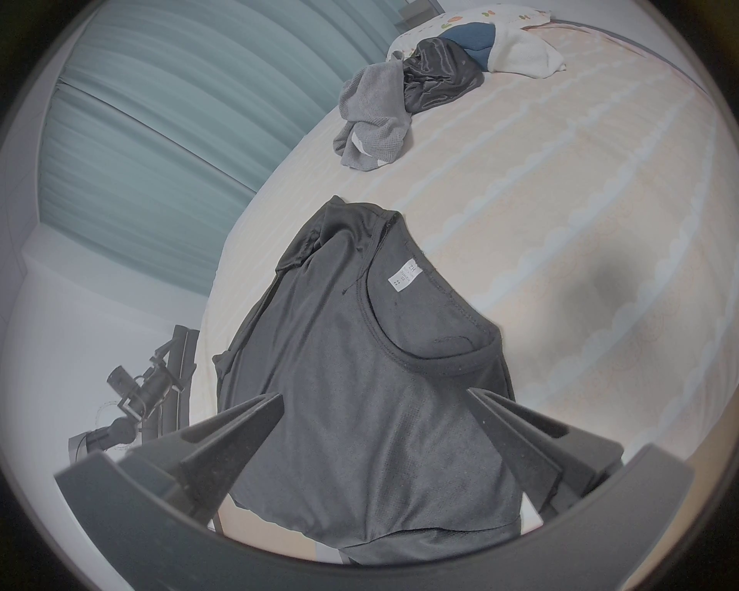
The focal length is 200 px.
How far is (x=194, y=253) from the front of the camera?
1562mm

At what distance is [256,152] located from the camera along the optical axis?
1079 millimetres

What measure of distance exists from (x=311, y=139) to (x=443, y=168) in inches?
31.50

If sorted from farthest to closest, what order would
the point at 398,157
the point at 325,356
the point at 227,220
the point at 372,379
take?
the point at 227,220
the point at 398,157
the point at 325,356
the point at 372,379

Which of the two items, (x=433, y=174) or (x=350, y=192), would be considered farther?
(x=350, y=192)

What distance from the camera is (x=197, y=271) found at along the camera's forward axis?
1757mm

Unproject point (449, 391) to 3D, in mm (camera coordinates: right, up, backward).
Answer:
(59, -70, -132)

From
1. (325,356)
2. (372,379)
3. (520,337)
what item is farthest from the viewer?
(325,356)

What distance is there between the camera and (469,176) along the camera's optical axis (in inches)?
7.08

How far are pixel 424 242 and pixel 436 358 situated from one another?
0.364 feet

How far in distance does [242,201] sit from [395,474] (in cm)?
182.2

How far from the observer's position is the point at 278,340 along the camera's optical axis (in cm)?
29.0

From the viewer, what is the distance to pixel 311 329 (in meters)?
0.249

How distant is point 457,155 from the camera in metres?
0.198

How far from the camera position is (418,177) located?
0.226 metres

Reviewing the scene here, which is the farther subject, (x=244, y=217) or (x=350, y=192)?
(x=244, y=217)

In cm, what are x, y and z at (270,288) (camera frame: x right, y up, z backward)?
(-17.9, 1.3, -34.1)

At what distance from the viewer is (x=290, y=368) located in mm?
252

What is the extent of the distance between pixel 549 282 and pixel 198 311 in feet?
9.454

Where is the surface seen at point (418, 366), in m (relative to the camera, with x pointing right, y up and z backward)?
(0.040, -0.056, -0.152)

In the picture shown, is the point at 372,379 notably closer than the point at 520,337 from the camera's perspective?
No

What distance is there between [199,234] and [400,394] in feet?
6.920

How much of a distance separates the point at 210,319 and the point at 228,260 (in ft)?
1.001
